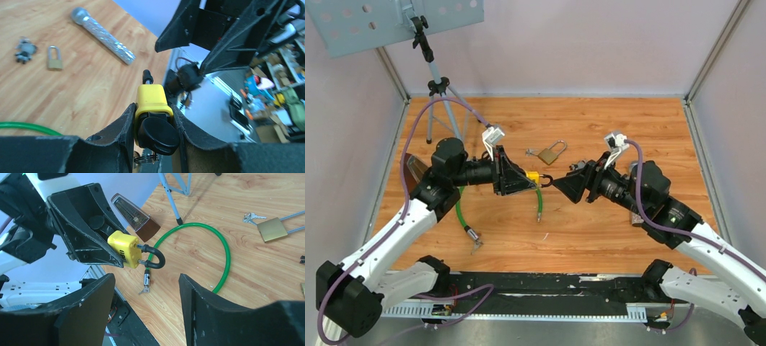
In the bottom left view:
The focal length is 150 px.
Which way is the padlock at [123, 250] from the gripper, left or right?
Left.
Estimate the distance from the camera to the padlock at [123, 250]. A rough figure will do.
~0.20 metres.
